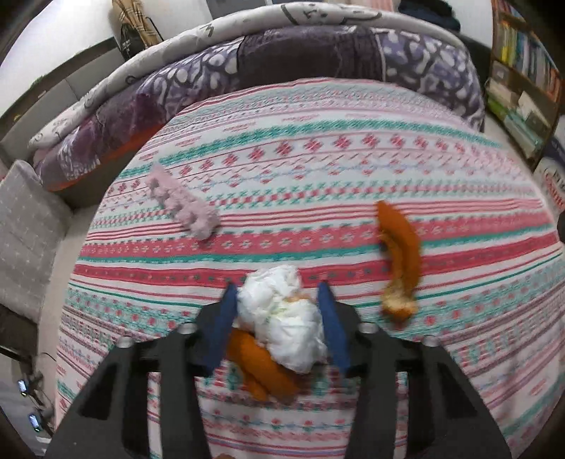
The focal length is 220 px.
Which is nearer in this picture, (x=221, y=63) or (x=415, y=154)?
(x=415, y=154)

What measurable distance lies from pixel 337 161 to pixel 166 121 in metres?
0.417

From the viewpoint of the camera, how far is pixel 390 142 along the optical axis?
18.0 centimetres

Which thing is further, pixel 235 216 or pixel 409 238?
pixel 235 216

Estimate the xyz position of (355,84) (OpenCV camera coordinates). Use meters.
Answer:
(0.122, -0.237, 0.268)

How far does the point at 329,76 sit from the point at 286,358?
1.333 ft

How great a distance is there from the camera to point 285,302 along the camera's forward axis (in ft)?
0.347

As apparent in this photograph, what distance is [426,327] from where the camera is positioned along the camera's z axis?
10.3 centimetres

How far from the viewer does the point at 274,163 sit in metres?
0.196

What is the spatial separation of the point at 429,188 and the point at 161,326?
243 mm

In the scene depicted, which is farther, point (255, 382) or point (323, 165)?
point (323, 165)

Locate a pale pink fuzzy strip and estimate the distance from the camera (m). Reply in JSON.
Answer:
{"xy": [184, 204], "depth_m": 0.179}

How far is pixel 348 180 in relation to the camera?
170 millimetres

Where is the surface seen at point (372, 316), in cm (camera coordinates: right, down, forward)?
(5.7, 4.9, 11.6)

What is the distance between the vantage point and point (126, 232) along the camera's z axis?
0.196 m

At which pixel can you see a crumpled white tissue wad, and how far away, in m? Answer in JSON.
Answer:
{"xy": [282, 317], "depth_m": 0.099}

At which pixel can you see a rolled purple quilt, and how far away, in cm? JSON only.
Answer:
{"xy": [317, 59], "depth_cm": 28.6}

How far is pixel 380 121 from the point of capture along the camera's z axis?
0.646 ft

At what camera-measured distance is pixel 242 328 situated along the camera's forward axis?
0.108 metres

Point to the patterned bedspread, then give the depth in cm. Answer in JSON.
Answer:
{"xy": [317, 169], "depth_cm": 18.1}

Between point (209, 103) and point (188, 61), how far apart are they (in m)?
0.172

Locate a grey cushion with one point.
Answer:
[25,232]
